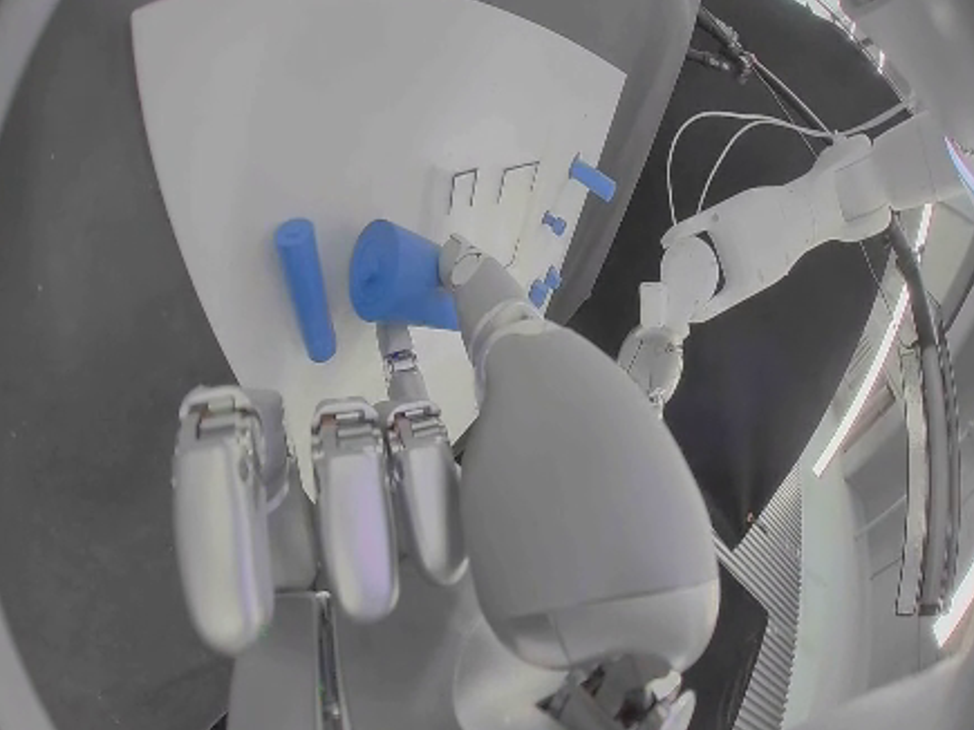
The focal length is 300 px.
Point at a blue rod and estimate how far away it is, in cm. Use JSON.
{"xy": [305, 283], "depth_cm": 9.7}
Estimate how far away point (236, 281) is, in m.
0.085
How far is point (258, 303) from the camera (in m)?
0.097
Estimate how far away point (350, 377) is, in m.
0.165
